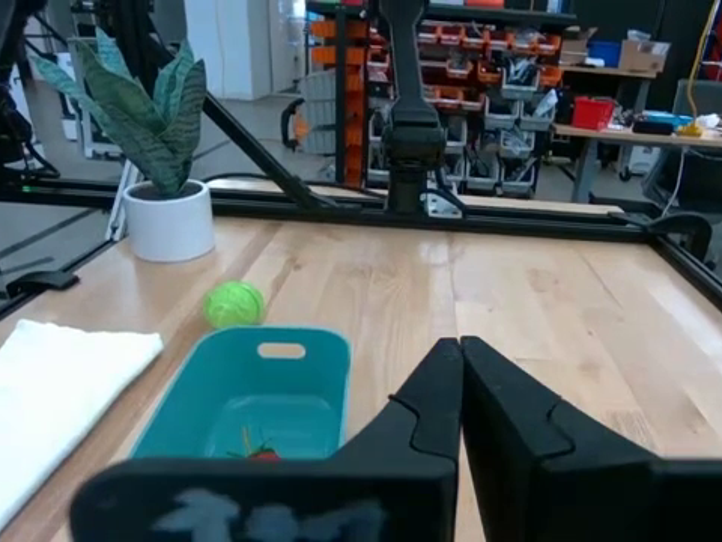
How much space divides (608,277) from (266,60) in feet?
17.564

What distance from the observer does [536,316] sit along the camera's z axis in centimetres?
49.8

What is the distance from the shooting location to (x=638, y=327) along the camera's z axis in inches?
18.87

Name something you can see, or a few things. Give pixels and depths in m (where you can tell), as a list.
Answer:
- red fruit (263, 452)
- tub (250, 395): 0.382 m

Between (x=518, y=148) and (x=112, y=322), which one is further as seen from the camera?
(x=518, y=148)

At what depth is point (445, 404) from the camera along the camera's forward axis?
0.070 meters

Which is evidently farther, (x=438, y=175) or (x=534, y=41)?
(x=534, y=41)

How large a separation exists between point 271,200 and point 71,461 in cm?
49.9

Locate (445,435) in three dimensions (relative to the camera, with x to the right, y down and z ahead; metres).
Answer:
(0.011, 0.021, 0.061)

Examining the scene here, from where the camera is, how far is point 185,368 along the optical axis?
33.5 centimetres

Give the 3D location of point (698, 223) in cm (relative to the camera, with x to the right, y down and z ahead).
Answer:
(50.2, -7.1, 67.5)

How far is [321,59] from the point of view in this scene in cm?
280.5

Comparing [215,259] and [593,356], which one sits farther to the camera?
[215,259]

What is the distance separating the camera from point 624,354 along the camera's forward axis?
1.430 ft

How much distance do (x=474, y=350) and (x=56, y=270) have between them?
1.962 ft

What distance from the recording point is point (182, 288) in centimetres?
54.6

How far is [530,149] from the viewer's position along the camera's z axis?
7.352 ft

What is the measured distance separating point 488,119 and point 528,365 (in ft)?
6.424
